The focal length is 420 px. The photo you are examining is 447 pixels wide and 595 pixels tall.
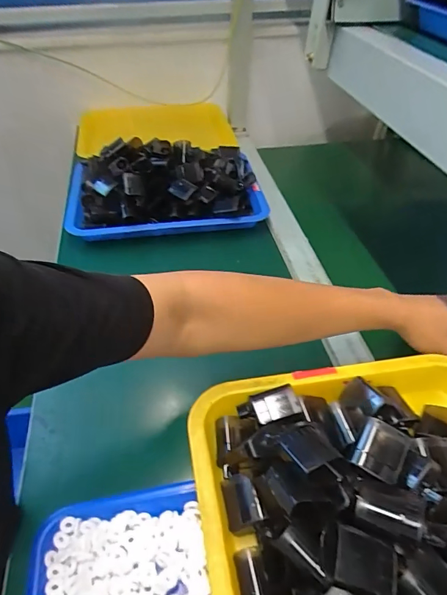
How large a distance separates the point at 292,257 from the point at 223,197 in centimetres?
15.3

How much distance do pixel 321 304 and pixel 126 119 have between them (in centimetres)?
78.9

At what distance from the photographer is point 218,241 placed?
0.708 meters

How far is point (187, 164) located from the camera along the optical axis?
712mm

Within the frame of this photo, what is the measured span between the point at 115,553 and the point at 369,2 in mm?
660

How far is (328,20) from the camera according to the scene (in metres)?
0.526

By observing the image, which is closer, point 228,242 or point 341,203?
point 228,242

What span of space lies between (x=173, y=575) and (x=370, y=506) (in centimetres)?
16.9

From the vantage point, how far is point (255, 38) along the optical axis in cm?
101.0

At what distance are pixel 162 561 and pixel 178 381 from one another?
0.192m

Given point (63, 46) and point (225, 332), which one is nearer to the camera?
point (225, 332)

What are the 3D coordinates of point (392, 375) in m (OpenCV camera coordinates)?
(0.174, 0.080, 0.430)

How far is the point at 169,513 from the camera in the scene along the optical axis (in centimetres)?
36.5

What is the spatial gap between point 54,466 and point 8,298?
10.61 inches

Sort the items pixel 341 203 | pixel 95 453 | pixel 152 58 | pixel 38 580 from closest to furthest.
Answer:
pixel 38 580
pixel 95 453
pixel 152 58
pixel 341 203

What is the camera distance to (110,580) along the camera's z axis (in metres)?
0.331

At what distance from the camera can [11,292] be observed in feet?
0.874

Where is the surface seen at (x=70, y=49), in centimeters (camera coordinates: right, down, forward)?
(-32.2, -52.3, 87.7)

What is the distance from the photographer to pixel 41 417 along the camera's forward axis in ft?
1.523

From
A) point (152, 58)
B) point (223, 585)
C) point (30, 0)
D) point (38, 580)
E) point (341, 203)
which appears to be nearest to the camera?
point (223, 585)

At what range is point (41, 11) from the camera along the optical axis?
82.7 centimetres

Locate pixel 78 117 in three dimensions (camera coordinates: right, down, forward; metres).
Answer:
(-0.346, -0.429, 0.996)
